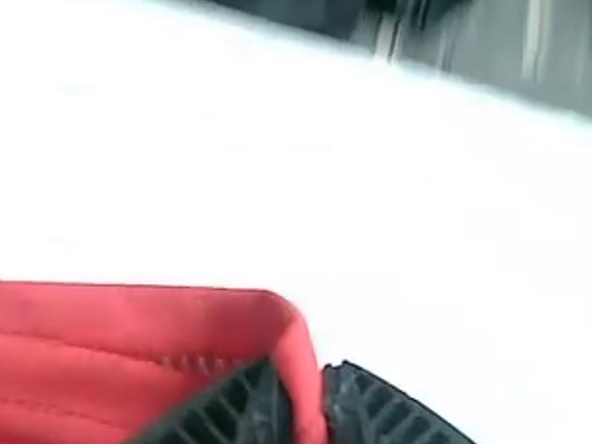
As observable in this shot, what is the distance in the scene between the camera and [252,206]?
34.3 cm

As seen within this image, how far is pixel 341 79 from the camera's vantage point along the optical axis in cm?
38.6

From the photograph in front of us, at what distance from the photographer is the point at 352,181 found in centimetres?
35.9

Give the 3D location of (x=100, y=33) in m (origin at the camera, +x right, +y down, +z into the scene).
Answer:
(-0.080, -0.078, 0.372)

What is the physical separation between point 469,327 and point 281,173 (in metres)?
0.10

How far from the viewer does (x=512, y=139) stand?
0.39 m

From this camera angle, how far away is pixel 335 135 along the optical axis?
36.9cm

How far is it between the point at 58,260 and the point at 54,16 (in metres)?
0.11

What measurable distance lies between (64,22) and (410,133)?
0.15 m

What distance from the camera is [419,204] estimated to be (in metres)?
0.36

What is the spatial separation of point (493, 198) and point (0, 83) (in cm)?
20.4

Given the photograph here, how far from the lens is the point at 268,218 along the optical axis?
1.123ft

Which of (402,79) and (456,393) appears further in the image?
(402,79)

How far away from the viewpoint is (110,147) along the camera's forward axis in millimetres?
344

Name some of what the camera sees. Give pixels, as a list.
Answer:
- red hem (16, 387)

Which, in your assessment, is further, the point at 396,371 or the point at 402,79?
the point at 402,79

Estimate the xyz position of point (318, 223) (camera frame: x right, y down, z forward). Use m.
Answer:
(0.009, 0.001, 0.345)
